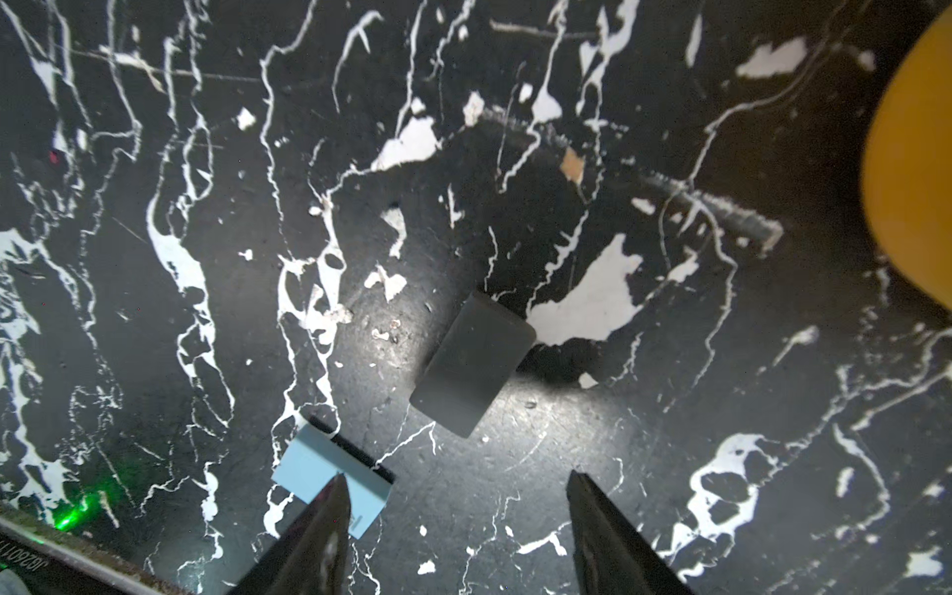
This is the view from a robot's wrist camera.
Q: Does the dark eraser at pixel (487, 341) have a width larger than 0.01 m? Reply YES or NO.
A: YES
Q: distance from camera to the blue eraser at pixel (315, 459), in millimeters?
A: approximately 131 mm
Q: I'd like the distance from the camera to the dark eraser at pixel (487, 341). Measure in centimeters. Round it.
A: approximately 11 cm
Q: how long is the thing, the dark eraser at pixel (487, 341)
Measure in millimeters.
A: approximately 45 mm
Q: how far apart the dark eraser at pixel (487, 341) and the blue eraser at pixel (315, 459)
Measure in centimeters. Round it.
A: approximately 8 cm
